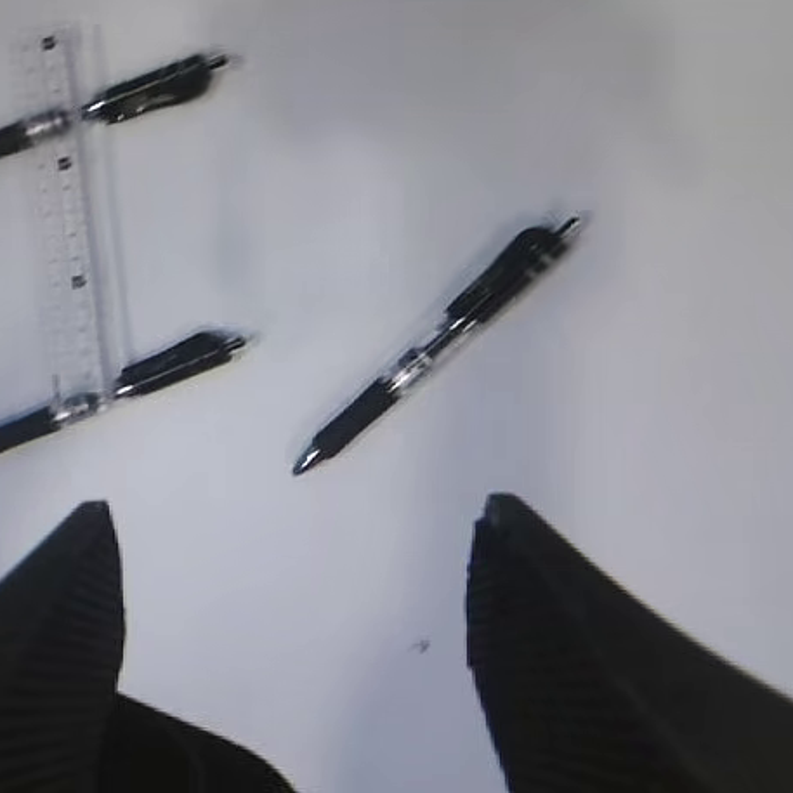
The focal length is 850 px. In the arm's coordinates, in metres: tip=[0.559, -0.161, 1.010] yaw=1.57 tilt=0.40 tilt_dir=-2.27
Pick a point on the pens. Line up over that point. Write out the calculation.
Pens: at (432, 344)
Going straight down, the gripper lands at: (448, 318)
Gap right in the image ~ -0.006 m
Gap up in the image ~ -0.010 m
Image right, in the arm's axes = (cos(yaw), sin(yaw)) = (cos(1.57), sin(1.57)) = (0.001, 1.000)
Image up, in the arm's axes = (-sin(yaw), cos(yaw)) = (-1.000, 0.001)
Move = gap right * image right + gap up * image up = -0.006 * (0.001, 1.000) + (-0.010) * (-1.000, 0.001) = (0.010, -0.006) m
New position = tip + move = (0.559, -0.161) + (0.010, -0.006) = (0.569, -0.167) m
Length of the move = sqrt(0.010**2 + (-0.006)**2) = 0.012 m
Lined up already (within 0.02 m)? 0.012 < 0.02, so yes
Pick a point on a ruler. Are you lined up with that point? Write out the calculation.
Ruler: at (70, 222)
Going straight down, the gripper lands at: (448, 318)
Gap right in the image ~ -0.164 m
Gap up in the image ~ 0.034 m
Image right, in the arm's axes = (cos(yaw), sin(yaw)) = (cos(1.57), sin(1.57)) = (0.001, 1.000)
Image up, in the arm's axes = (-sin(yaw), cos(yaw)) = (-1.000, 0.001)
Move = gap right * image right + gap up * image up = -0.164 * (0.001, 1.000) + 0.034 * (-1.000, 0.001) = (-0.034, -0.164) m
New position = tip + move = (0.559, -0.161) + (-0.034, -0.164) = (0.525, -0.325) m
Length of the move = sqrt((-0.034)**2 + (-0.164)**2) = 0.167 m
Lined up (within 0.02 m)? 0.167 >= 0.02, so no
